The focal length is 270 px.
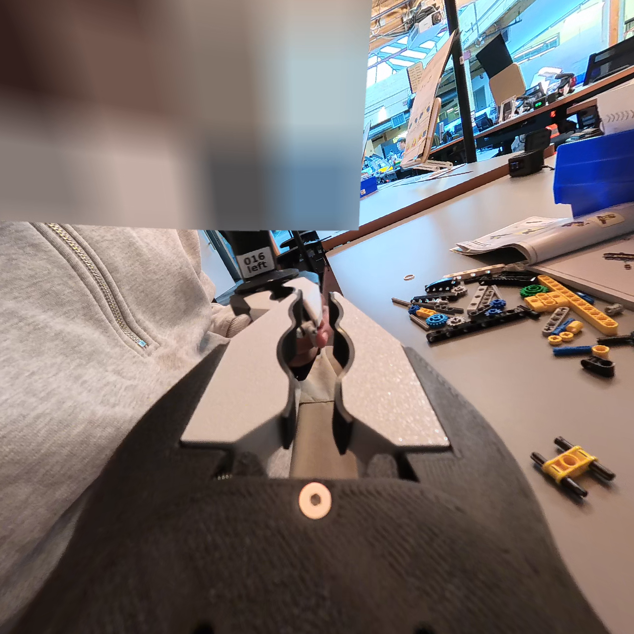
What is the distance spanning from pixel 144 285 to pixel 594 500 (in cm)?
31.3

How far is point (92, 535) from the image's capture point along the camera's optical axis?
0.049 meters

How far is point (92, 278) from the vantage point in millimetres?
182

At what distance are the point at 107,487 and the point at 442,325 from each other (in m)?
0.283

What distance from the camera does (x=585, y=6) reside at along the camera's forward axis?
423.0 centimetres

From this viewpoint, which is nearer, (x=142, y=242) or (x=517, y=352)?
(x=517, y=352)

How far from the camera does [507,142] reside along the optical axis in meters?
2.773

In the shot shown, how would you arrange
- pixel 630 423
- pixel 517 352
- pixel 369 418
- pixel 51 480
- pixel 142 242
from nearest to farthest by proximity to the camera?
pixel 369 418, pixel 51 480, pixel 630 423, pixel 517 352, pixel 142 242

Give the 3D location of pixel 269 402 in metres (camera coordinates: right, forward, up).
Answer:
(-0.013, 0.073, -0.023)

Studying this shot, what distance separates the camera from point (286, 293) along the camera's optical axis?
26.2 centimetres

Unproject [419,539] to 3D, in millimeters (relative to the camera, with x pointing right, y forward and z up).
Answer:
(17, 45, -38)

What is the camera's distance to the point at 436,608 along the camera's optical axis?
1.51 inches

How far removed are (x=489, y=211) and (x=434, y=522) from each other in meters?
0.667

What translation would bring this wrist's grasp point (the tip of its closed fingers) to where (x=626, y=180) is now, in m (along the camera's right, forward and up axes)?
(0.331, 0.131, 0.132)

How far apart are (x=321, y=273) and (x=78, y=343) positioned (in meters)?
0.887

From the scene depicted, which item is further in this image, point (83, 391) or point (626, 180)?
point (626, 180)

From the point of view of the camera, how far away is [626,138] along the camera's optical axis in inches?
10.47

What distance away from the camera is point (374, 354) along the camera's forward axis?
0.296 feet

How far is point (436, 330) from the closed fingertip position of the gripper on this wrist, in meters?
0.180

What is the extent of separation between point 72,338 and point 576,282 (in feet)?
1.286

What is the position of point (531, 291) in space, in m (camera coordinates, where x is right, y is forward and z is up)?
(0.209, 0.259, 0.025)

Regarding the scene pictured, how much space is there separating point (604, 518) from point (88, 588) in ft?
0.597

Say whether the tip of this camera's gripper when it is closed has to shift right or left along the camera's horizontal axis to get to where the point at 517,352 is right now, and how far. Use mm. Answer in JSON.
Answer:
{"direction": "right", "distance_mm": 159}

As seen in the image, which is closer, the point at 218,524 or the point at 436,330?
the point at 218,524

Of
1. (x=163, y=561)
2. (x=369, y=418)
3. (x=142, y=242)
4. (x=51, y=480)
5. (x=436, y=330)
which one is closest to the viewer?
(x=163, y=561)

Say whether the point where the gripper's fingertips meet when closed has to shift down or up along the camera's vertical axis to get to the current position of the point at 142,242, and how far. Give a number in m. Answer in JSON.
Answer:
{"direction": "up", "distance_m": 0.052}

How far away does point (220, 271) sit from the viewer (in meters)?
4.737
